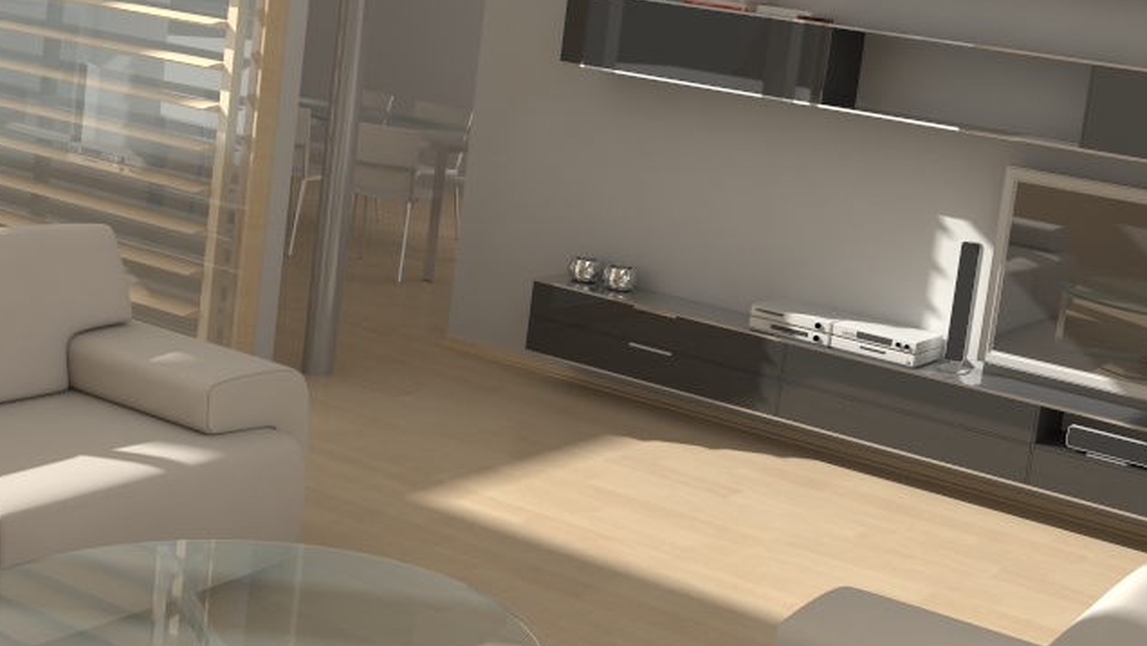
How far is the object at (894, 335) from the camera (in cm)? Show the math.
Endpoints: (831, 331), (945, 344)
Real size ≈ 43.2 cm
Size in the image = √((945 - 831)² + (344 - 331)²) = 115 px
Focal length ≈ 1600 px
Distance from the camera = focal length · real size / size in the image = 1600 · 43.2 / 115 = 601.0 cm
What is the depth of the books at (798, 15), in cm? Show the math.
Endpoints: (755, 10), (833, 20)
Real size ≈ 30.3 cm
Size in the image = √((833 - 755)² + (20 - 10)²) = 79 px
Distance from the camera = focal length · real size / size in the image = 1600 · 30.3 / 79 = 613.7 cm
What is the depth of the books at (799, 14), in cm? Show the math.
Endpoints: (756, 9), (833, 21)
Real size ≈ 29.9 cm
Size in the image = √((833 - 756)² + (21 - 9)²) = 78 px
Distance from the camera = focal length · real size / size in the image = 1600 · 29.9 / 78 = 613.3 cm
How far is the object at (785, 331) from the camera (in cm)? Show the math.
Endpoints: (748, 322), (829, 332)
Real size ≈ 31.4 cm
Size in the image = √((829 - 748)² + (332 - 322)²) = 82 px
Distance from the camera = focal length · real size / size in the image = 1600 · 31.4 / 82 = 612.7 cm
